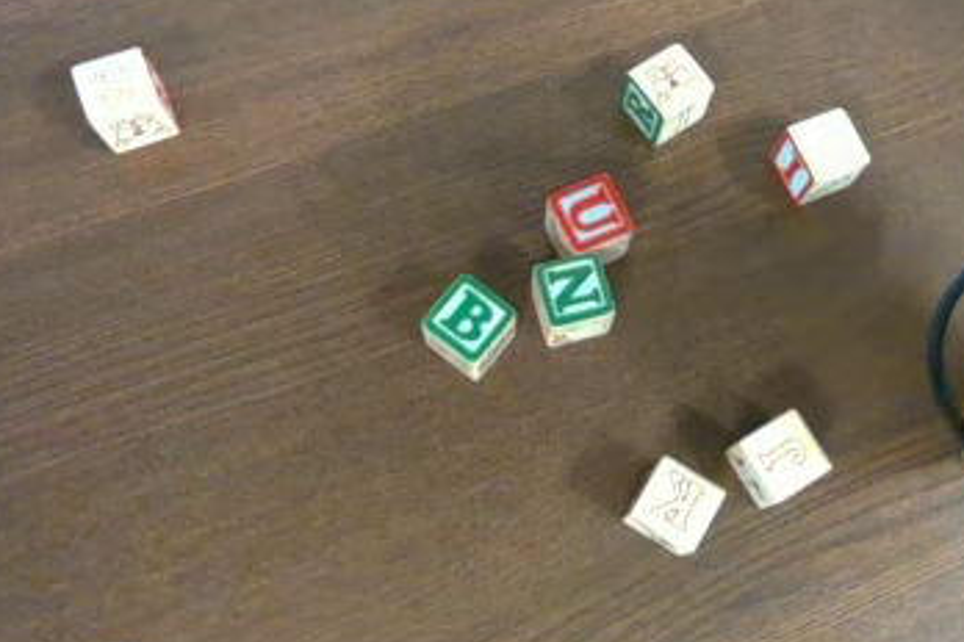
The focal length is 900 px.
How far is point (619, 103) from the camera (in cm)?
45.1
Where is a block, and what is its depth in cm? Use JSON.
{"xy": [123, 95], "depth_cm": 39.4}
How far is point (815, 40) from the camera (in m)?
0.47
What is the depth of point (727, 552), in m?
0.40
